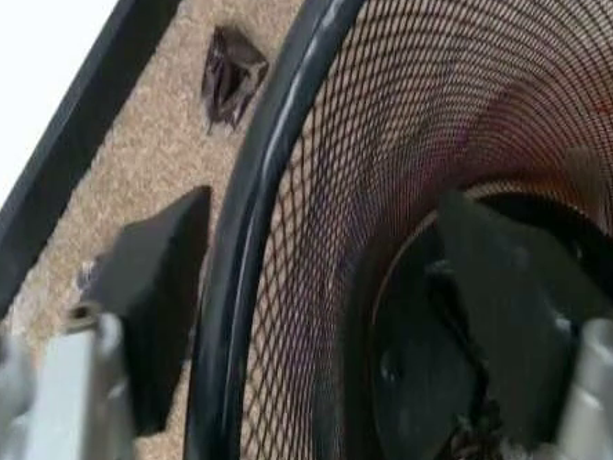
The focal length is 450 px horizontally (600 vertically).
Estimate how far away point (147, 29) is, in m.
0.355
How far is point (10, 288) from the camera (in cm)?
35.2
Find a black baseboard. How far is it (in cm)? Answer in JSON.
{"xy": [141, 17], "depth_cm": 34.4}
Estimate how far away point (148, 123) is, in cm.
36.4
